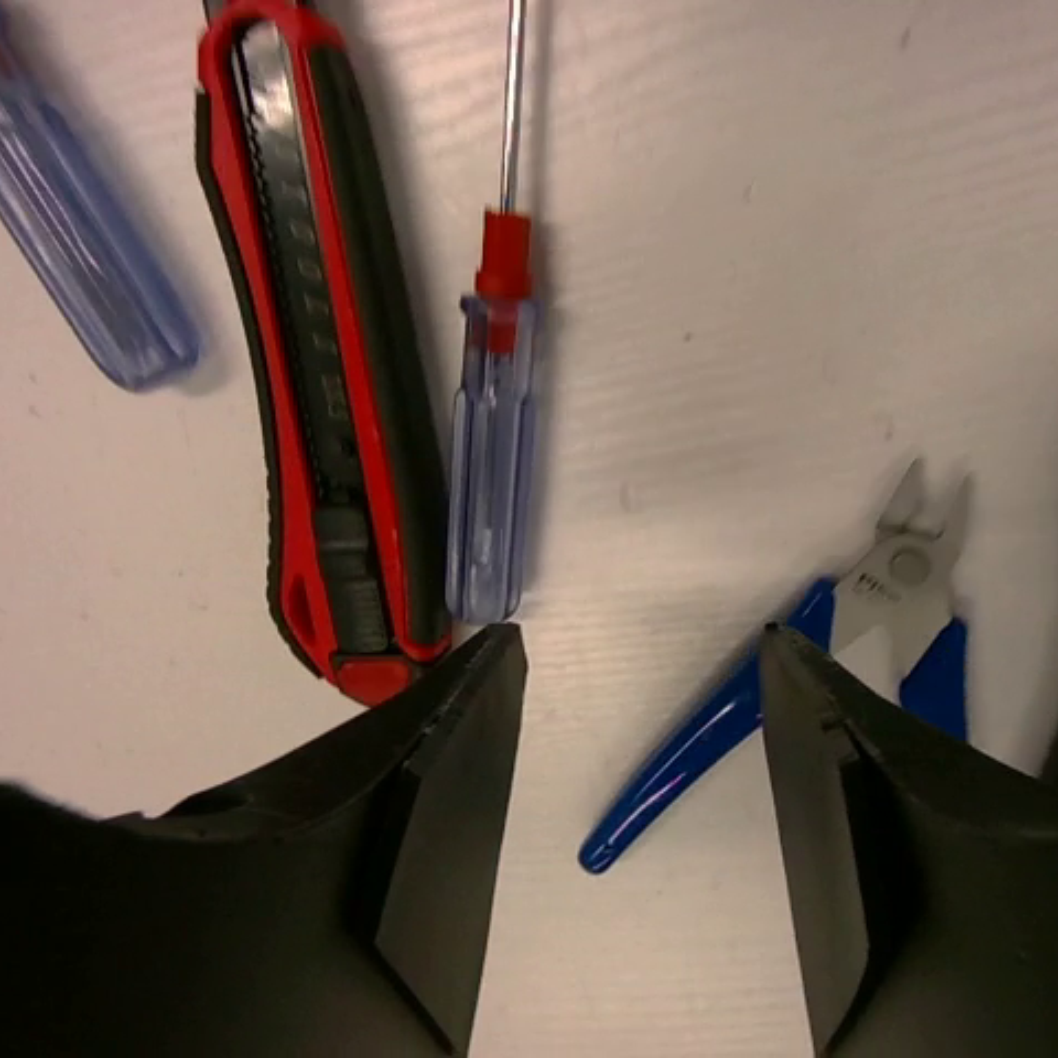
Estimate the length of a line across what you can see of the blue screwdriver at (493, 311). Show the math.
True size: about 1.4 cm
Edge pixels: (464, 310), (536, 313)
Size in the image = sqrt((536 - 464)^2 + (313 - 310)^2) = 72 px
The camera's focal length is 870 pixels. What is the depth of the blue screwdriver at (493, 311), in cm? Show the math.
Distance from the camera = focal length * true size / size in the image = 870 * 1.4 / 72 = 16.9 cm
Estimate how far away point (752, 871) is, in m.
0.202
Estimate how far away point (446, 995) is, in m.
0.096
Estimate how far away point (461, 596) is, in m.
0.183
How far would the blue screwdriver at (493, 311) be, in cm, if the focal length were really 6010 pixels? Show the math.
Distance from the camera = focal length * true size / size in the image = 6010 * 1.4 / 72 = 116.9 cm
